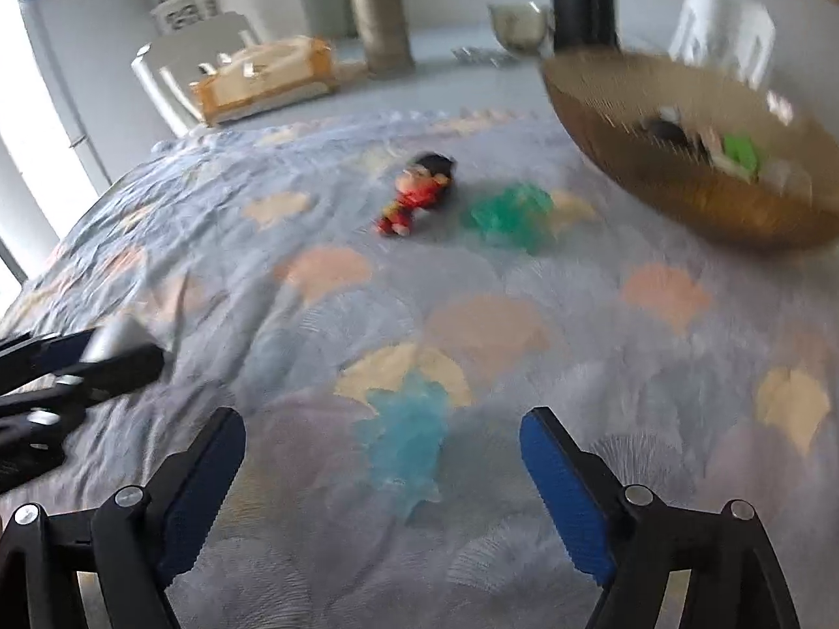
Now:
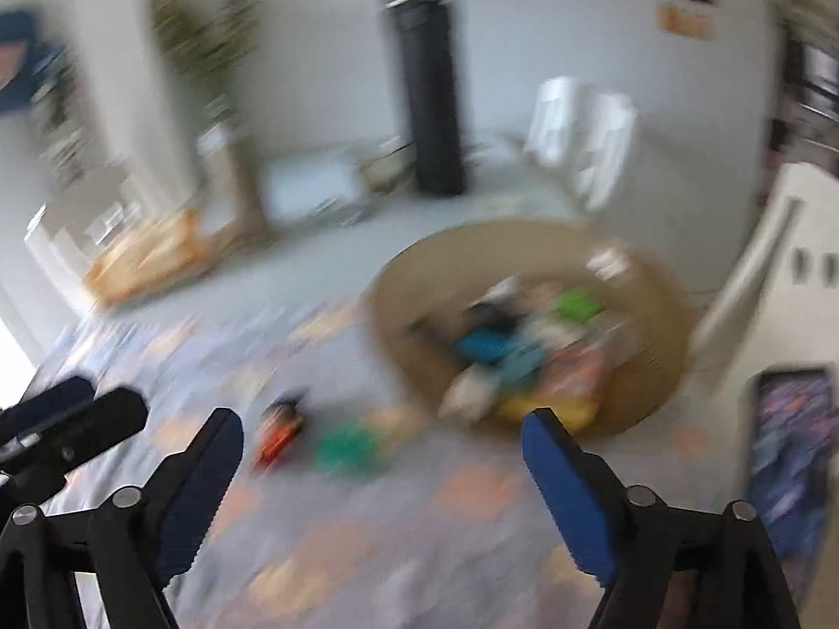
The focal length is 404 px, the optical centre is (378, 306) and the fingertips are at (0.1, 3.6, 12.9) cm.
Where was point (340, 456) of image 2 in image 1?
[492, 227]
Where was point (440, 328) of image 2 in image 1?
[617, 123]
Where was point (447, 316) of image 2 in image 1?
[619, 119]
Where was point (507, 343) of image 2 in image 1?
[684, 155]
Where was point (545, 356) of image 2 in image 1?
[724, 175]
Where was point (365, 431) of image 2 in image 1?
[526, 205]
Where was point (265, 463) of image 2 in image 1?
[394, 223]
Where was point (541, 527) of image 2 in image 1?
[742, 347]
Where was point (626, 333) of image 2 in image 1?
[798, 179]
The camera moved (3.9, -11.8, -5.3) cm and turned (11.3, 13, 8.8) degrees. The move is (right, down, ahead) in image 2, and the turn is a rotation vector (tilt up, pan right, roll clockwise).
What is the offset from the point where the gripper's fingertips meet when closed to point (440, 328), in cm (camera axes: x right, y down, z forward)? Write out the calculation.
Same point in image 1: (617, 123)
Lens distortion: too large to triangulate
Depth ≈ 36.7 cm
Right of the camera = (x - centre x) × depth / focal length = (440 - 378) × 36.7 / 404 = 5.6 cm
Down from the camera = (y - centre y) × depth / focal length = (328 - 306) × 36.7 / 404 = 2.0 cm
From the fingertips = (right, down, depth) - fingertips = (5.6, 2.0, 36.7) - (0.1, 3.6, 12.9) = (5.5, -1.6, 23.8) cm
Is that point where the fingertips would close? no
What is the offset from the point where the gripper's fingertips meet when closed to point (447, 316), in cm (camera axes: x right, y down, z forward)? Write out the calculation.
Same point in image 1: (619, 119)
Lens distortion: too large to triangulate
Depth ≈ 38.0 cm
Right of the camera = (x - centre x) × depth / focal length = (447 - 378) × 38.0 / 404 = 6.5 cm
Down from the camera = (y - centre y) × depth / focal length = (316 - 306) × 38.0 / 404 = 0.9 cm
From the fingertips = (right, down, depth) - fingertips = (6.5, 0.9, 38.0) - (0.1, 3.6, 12.9) = (6.4, -2.7, 25.1) cm
Is that point where the fingertips would close? no
